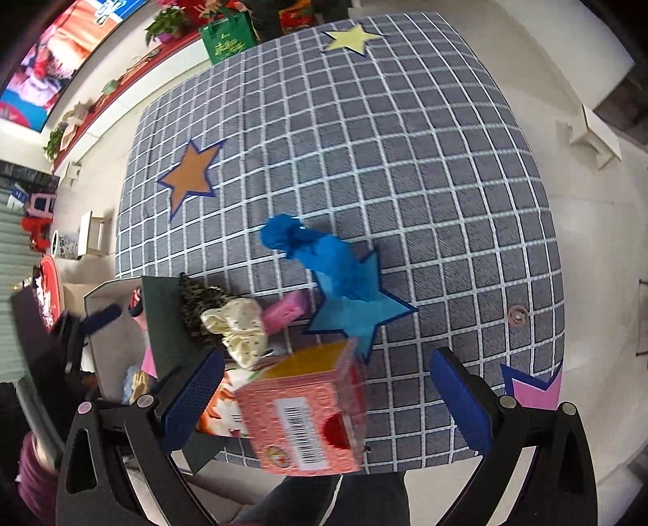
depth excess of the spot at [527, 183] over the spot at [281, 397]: 3.4 inches.
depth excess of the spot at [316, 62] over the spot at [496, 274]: 2.4 inches.
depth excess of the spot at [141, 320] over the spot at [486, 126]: 2.6 inches.
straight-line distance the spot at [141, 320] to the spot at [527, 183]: 23.4 inches.
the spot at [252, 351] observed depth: 9.3 inches.
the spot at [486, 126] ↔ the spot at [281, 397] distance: 15.4 inches.
